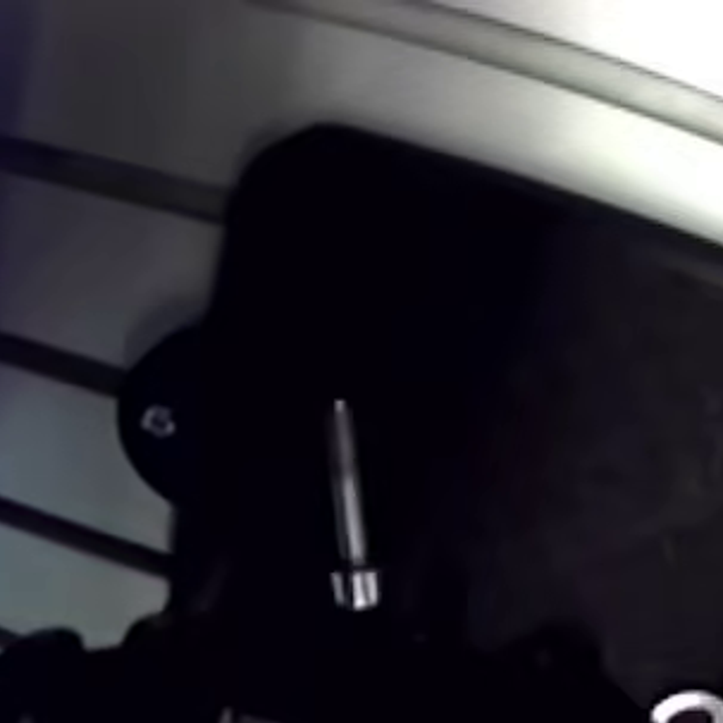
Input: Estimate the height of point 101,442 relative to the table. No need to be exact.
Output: around 0 mm
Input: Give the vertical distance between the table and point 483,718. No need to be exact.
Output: around 95 mm
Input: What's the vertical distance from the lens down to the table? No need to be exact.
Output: around 191 mm
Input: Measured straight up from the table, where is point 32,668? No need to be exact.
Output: around 103 mm
